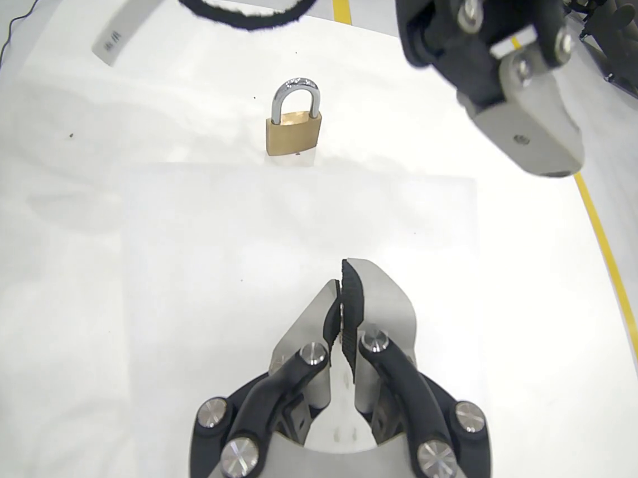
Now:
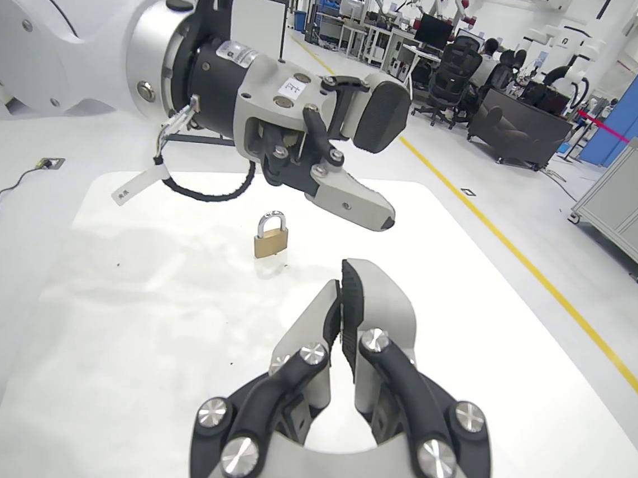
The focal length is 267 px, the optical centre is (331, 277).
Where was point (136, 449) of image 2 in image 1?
[74, 410]
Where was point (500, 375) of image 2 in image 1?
[555, 387]
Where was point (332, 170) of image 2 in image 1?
moved
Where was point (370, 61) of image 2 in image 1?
out of view
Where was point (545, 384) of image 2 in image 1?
[599, 407]
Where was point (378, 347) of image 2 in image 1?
moved
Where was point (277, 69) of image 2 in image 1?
out of view
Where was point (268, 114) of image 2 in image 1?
out of view
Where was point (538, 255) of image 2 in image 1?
[609, 209]
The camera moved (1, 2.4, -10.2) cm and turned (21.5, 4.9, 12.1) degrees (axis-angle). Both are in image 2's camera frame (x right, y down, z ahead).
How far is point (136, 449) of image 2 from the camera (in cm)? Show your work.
Same point in image 1: (74, 410)
Lens distortion: too large to triangulate
Depth by eye ≈ 18.9 cm
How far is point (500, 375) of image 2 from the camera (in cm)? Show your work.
Same point in image 1: (555, 387)
Lens distortion: too large to triangulate
Depth by eye ≈ 30.3 cm
